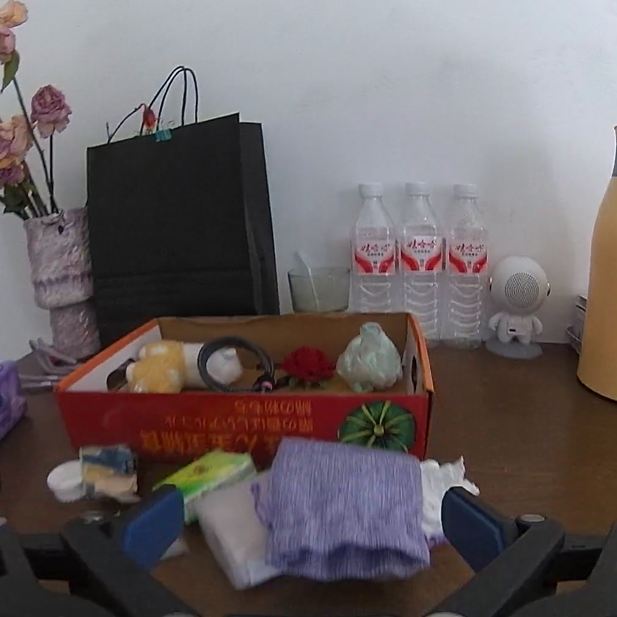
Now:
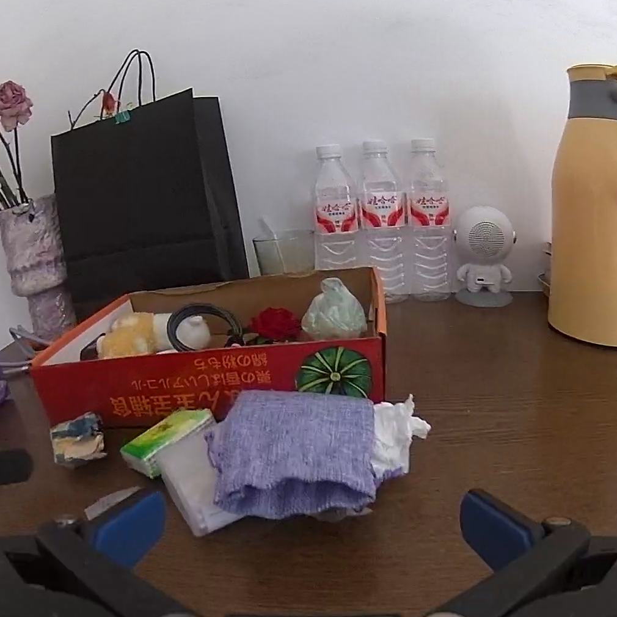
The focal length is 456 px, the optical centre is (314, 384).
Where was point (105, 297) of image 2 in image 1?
[132, 319]
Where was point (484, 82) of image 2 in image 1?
[528, 130]
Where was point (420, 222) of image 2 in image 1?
[458, 269]
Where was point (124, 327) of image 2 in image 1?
[154, 356]
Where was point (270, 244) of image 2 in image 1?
[304, 279]
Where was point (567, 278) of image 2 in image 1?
[600, 336]
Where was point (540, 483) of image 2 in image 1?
hidden
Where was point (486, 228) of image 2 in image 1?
[522, 279]
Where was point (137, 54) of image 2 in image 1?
[182, 71]
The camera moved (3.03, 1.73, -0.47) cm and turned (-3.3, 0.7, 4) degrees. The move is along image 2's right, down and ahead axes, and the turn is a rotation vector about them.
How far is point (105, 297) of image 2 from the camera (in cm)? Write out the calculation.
Match in image 1: (132, 319)
Lens distortion: too large to triangulate
Depth ≈ 60.5 cm
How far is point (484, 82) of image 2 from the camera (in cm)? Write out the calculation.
Match in image 1: (528, 130)
Lens distortion: too large to triangulate
Depth ≈ 49.9 cm
